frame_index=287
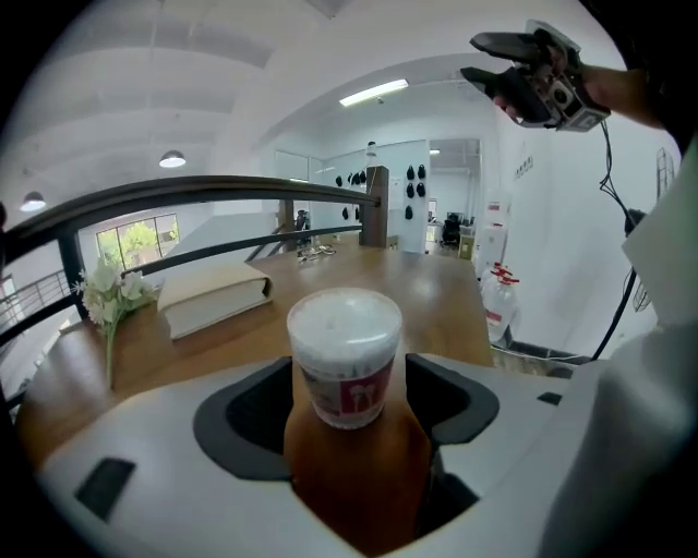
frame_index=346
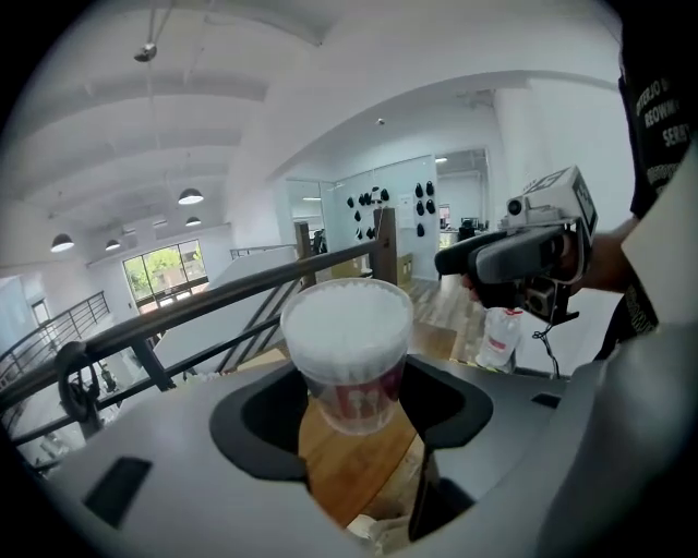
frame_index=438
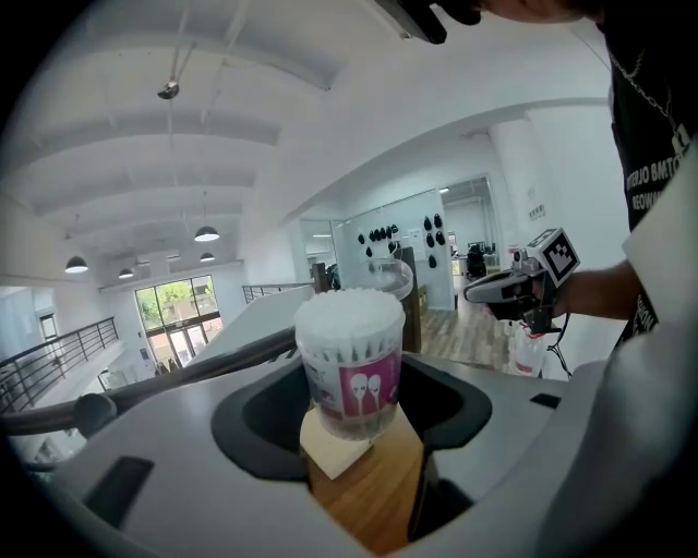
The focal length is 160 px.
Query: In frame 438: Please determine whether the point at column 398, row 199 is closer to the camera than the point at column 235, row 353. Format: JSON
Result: {"result": false}
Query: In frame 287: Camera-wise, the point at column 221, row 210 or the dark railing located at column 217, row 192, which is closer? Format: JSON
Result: {"result": "dark railing located at column 217, row 192"}
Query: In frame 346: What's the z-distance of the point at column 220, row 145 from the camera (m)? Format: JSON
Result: {"result_m": 2.44}
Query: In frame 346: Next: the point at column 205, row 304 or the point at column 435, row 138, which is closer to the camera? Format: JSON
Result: {"result": "point at column 205, row 304"}
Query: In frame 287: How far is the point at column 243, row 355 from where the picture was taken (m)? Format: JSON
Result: {"result_m": 0.14}
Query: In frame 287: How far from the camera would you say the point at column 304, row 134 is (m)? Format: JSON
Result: {"result_m": 2.83}
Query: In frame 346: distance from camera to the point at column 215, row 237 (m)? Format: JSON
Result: {"result_m": 4.95}
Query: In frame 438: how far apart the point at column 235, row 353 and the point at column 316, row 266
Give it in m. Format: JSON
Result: {"result_m": 1.89}
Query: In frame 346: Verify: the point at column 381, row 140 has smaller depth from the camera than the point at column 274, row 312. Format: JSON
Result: {"result": false}
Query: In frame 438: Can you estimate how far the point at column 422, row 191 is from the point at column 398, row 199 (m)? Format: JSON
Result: {"result_m": 0.52}
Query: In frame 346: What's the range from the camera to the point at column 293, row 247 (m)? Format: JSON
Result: {"result_m": 2.34}
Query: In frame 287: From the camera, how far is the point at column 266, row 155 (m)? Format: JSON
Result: {"result_m": 2.41}
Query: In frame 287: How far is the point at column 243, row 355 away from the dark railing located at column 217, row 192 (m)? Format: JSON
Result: {"result_m": 0.54}
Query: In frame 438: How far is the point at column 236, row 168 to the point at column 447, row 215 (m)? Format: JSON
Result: {"result_m": 6.78}
